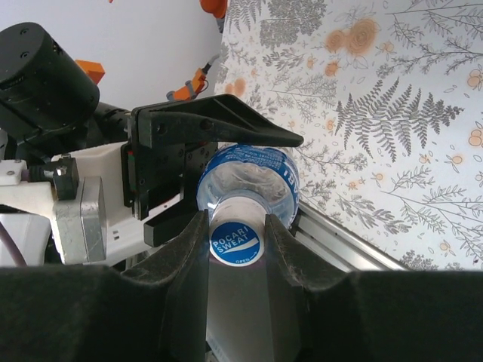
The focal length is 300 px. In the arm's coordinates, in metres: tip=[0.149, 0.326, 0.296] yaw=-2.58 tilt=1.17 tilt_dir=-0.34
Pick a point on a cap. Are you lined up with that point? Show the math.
Cap: at (235, 243)
Going straight down, the gripper lands at: (463, 189)
Error right in the image ≈ 0.003 m
Error up in the image ≈ -0.012 m
Image right, in the arm's axes = (cos(yaw), sin(yaw)) = (cos(-2.58), sin(-2.58)) = (-0.846, -0.533)
Image up, in the arm's axes = (-sin(yaw), cos(yaw)) = (0.533, -0.846)
Move = error right × image right + error up × image up = 0.003 × (-0.846, -0.533) + (-0.012) × (0.533, -0.846) = (-0.009, 0.009) m
Target = tip + move = (0.149, 0.326) + (-0.009, 0.009) = (0.140, 0.335) m
Distance to move = √((-0.009)² + 0.009²) = 0.013 m
Lined up (within 0.02 m)? 0.013 < 0.02, so yes
